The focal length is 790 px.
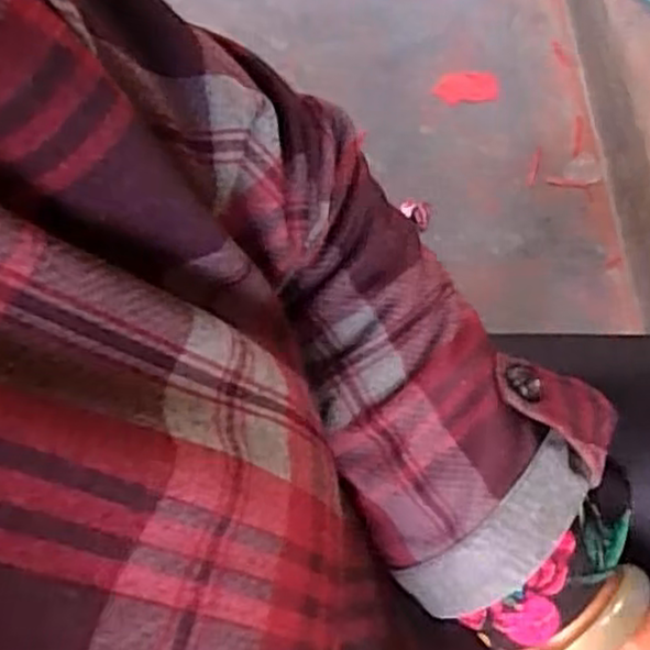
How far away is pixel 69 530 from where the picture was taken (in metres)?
0.19

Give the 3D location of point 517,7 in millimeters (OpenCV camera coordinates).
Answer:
(267, -442, 1015)

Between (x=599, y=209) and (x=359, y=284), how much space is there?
0.63 m

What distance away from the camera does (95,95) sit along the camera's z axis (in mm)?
195

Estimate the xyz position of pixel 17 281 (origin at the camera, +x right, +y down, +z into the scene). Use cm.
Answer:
(-6.6, -1.2, 19.0)

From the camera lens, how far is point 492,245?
0.88 meters

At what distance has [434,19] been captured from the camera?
1049 millimetres

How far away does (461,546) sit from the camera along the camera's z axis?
33.1 cm

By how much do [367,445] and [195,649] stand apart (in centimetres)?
13.8

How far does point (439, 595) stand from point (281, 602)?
0.449 ft

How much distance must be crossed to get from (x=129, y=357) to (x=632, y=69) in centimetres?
67.7

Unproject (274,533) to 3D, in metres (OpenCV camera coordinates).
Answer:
(-0.011, 0.053, 0.230)

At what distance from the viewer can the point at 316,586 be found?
0.24 meters

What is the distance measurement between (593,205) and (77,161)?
0.78 metres

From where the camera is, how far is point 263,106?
0.857ft

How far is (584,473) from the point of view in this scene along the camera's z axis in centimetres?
33.8

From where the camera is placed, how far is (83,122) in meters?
0.20
